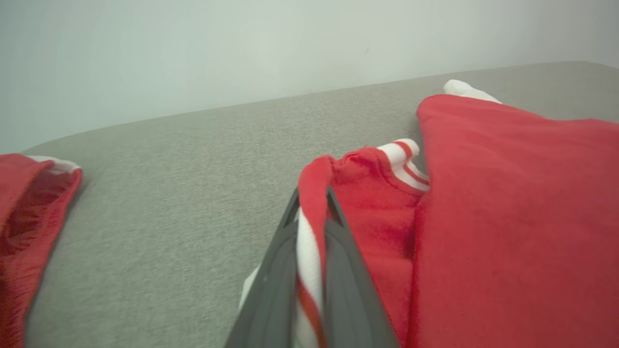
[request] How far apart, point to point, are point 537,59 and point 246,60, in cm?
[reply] 71.8
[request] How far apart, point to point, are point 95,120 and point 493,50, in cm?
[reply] 87.1
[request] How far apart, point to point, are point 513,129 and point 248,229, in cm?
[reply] 23.2
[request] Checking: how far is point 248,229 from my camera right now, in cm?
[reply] 16.5
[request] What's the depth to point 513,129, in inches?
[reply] 7.6
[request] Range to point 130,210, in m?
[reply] 0.187
